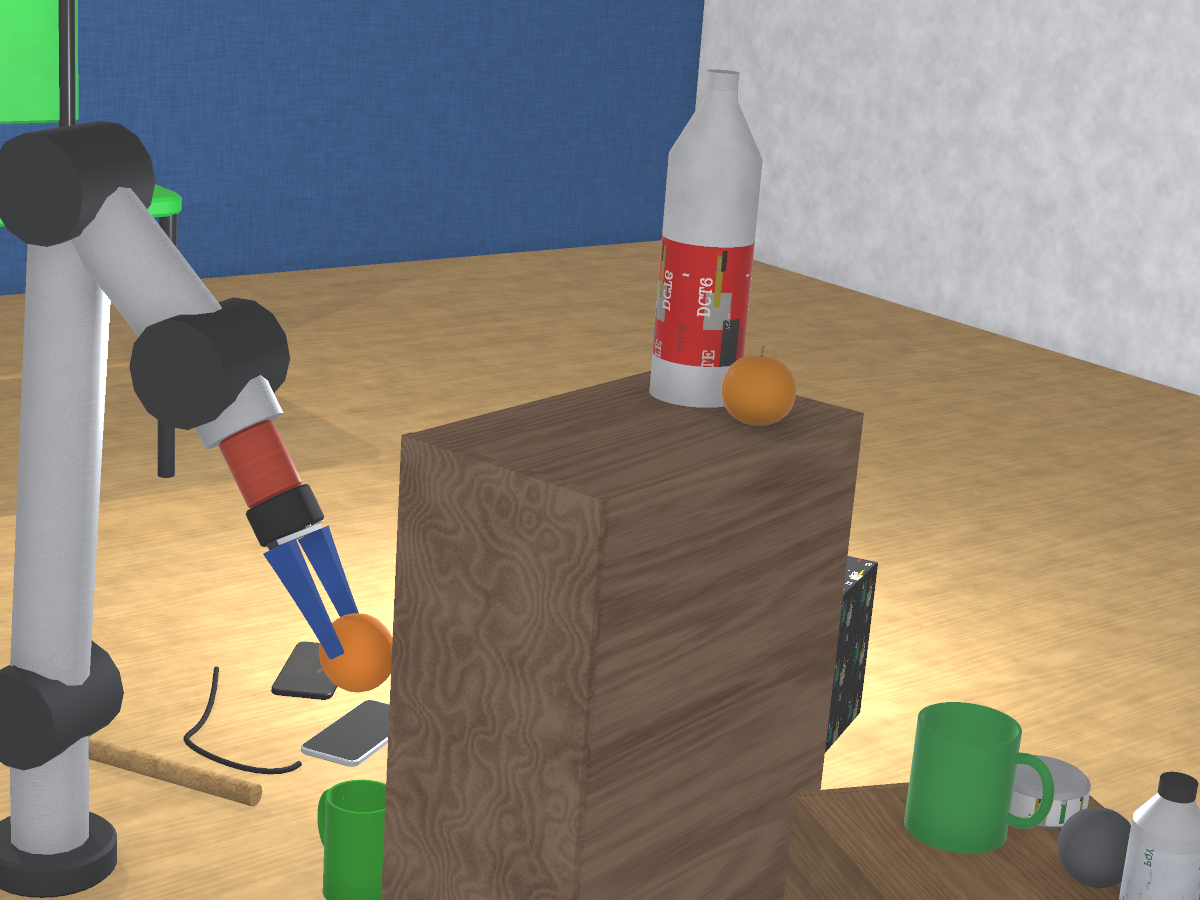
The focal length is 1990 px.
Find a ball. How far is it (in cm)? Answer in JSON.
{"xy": [1094, 846], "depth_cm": 164.7}
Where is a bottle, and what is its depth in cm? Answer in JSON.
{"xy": [1165, 844], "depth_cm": 158.8}
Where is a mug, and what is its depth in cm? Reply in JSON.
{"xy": [352, 839], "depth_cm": 197.5}
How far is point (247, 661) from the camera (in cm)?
256.1
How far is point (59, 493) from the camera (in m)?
1.872
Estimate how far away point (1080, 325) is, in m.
4.453
